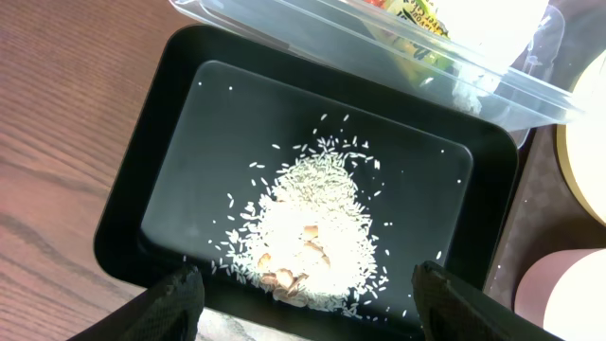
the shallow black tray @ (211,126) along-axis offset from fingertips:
17 cm
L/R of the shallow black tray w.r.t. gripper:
left
